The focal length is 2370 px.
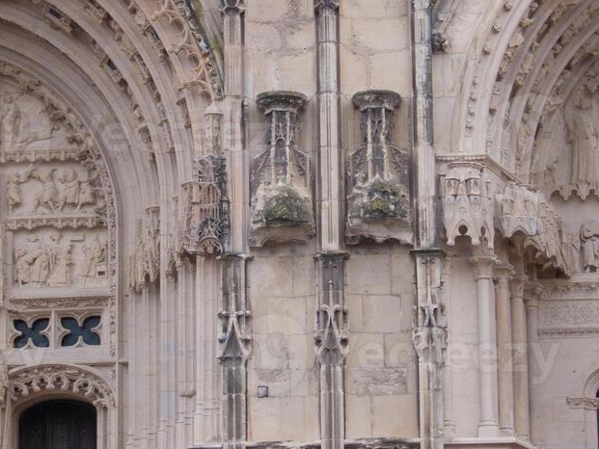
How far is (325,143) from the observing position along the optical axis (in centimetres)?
1956

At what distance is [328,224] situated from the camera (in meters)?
19.4

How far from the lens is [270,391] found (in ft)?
63.5

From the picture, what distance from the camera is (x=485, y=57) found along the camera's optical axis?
65.4 ft

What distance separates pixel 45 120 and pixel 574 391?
18.0 feet

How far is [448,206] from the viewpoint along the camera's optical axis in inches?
769

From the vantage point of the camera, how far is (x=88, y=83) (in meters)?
21.8

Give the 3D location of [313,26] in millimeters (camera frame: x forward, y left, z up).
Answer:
(19829, -113, 1658)

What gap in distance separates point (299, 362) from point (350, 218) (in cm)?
125

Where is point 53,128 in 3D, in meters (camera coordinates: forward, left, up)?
(22.09, 2.29, 0.89)

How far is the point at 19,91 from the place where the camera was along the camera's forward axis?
22180 mm

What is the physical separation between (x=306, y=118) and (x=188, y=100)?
118 cm

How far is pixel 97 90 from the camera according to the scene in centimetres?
2168

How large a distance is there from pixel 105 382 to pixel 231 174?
2740 mm

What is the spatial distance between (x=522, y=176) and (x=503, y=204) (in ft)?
2.35

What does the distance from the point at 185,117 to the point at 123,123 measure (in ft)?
3.99

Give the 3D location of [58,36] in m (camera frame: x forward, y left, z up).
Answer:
(21.71, 2.21, 1.73)

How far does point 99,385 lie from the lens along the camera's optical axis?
21.4 metres
